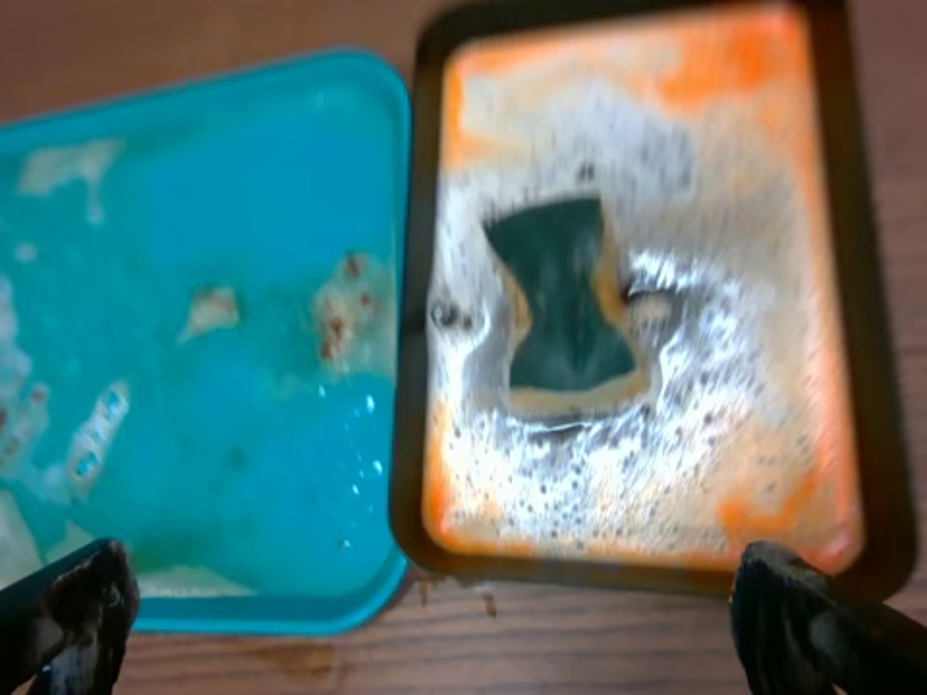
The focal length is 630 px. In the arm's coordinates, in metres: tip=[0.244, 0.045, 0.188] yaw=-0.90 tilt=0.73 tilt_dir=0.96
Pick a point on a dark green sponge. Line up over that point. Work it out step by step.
Dark green sponge: pixel (561, 290)
Spot straight below the gripper: (537, 537)
Gap right in the picture ≈ 0.015 m
Gap up in the picture ≈ 0.101 m
Picture right, in the arm's axes = (cos(yaw), sin(yaw)) = (cos(-0.90), sin(-0.90)) = (0.622, -0.783)
Picture up, in the arm's axes = (-sin(yaw), cos(yaw)) = (0.783, 0.622)
Move = gap right × picture right + gap up × picture up = 0.015 × (0.622, -0.783) + 0.101 × (0.783, 0.622) = (0.088, 0.051) m
Target = tip + move = (0.244, 0.045) + (0.088, 0.051) = (0.332, 0.096) m
Length of the move = √(0.088² + 0.051²) = 0.102 m
Lined up already (within 0.02 m)? 0.102 ≥ 0.02, so no
